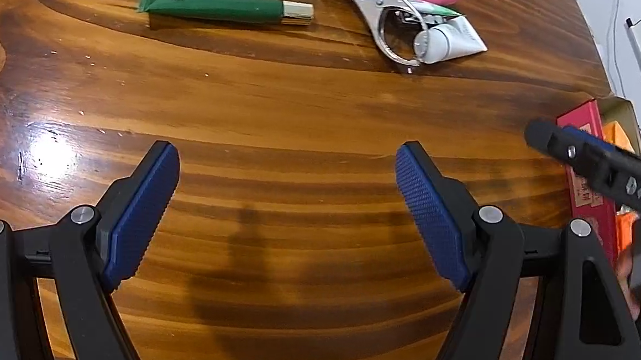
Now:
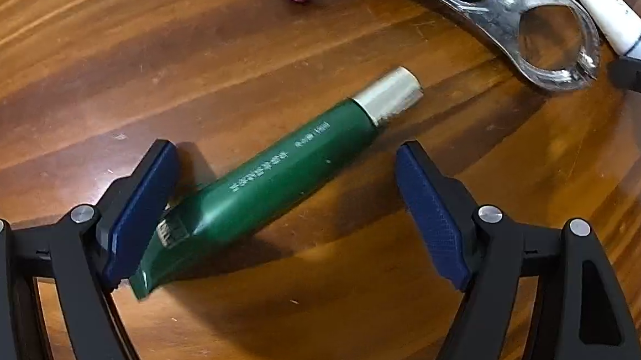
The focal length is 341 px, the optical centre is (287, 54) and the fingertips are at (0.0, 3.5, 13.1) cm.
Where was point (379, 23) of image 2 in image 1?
out of view
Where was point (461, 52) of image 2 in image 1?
[348, 22]
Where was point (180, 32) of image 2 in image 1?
out of view
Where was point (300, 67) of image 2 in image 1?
out of view
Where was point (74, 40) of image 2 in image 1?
out of view
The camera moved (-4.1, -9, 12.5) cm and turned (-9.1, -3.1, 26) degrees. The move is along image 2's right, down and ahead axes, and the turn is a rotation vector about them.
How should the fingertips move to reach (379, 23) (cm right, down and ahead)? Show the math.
In image 1: out of view, so can't triangulate
Depth: about 14.6 cm
Right of the camera: about 4.1 cm
Down from the camera: about -1.4 cm
Offset = (right, down, depth) - fingertips = (4.1, -1.4, 14.6) - (0.0, 3.5, 13.1) = (4.1, -4.9, 1.5) cm
Between the fingers? no
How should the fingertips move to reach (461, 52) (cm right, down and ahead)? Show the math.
In image 1: (348, 22)
Lens distortion: too large to triangulate
Depth: about 14.0 cm
Right of the camera: about 7.9 cm
Down from the camera: about -0.1 cm
Offset = (right, down, depth) - fingertips = (7.9, -0.1, 14.0) - (0.0, 3.5, 13.1) = (7.9, -3.6, 0.9) cm
Between the fingers? no
